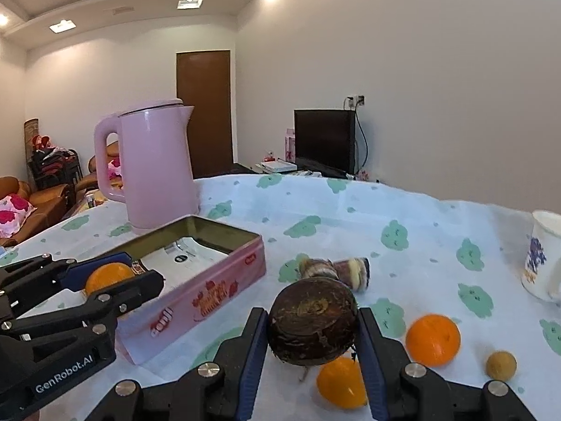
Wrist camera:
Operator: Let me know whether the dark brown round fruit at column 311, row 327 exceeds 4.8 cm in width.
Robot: no
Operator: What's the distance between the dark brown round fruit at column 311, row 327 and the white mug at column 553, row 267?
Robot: 33.1 cm
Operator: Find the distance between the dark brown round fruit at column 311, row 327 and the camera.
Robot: 10.3 cm
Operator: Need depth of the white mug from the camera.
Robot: 25.0 cm
